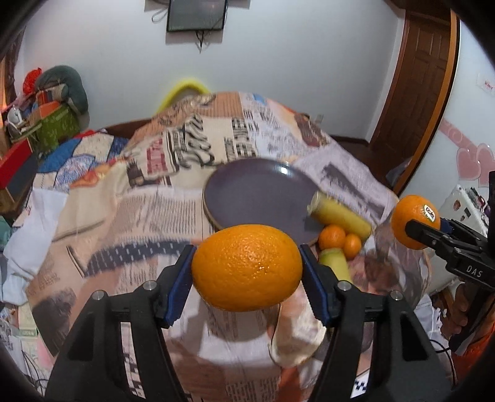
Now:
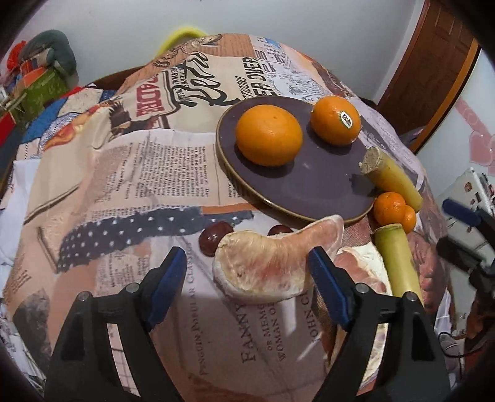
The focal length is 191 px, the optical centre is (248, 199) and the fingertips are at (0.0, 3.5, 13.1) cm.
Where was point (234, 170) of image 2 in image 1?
[213, 218]
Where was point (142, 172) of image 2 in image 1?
[153, 216]
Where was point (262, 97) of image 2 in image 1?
[240, 161]
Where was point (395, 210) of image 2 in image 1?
[333, 239]
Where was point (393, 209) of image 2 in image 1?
[331, 238]
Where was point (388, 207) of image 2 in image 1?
[326, 237]
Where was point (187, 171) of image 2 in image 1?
[183, 217]
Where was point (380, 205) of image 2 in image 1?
[321, 236]
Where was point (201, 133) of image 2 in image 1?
[193, 191]
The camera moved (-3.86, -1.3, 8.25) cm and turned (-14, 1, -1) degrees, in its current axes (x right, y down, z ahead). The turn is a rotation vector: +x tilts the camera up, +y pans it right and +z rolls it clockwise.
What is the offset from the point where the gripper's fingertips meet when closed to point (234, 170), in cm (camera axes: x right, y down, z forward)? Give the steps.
Same point in image 1: (213, 218)
Lens distortion: small
Without the rotation = (213, 218) rotated by (14, -1, 1) degrees = (209, 170)
Parallax in x = 209 − 234 = -25 px
Pixels from centre = 209 − 248 = -39 px
Depth = (focal length × move right − pixels from centre × move ahead) ÷ parallax = (191 × (-3.86) − (-39) × 8.25) ÷ (-25) = (-737.26 − (-321.75)) ÷ (-25) = -415.51 ÷ (-25) = 16.6 cm
Right of the camera = (x − centre x) × depth ÷ focal length = (234 − 248) × 16.6 ÷ 191 = -1.2 cm
Down from the camera = (y − centre y) × depth ÷ focal length = (170 − 199) × 16.6 ÷ 191 = -2.5 cm
Offset = (right, down, depth) − fingertips = (-1.2, -2.5, 16.6) − (0.0, 3.5, 13.1) = (-1.2, -6.0, 3.5) cm
Between the fingers? no
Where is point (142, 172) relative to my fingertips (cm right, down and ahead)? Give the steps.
Same point in image 1: (153, 216)
Lens distortion: too large to triangulate
Depth ≈ 15.1 cm
Right of the camera ≈ -9.5 cm
Down from the camera ≈ -2.4 cm
Offset = (right, down, depth) − fingertips = (-9.5, -2.4, 15.1) − (0.0, 3.5, 13.1) = (-9.5, -5.9, 2.0) cm
Between the fingers? no
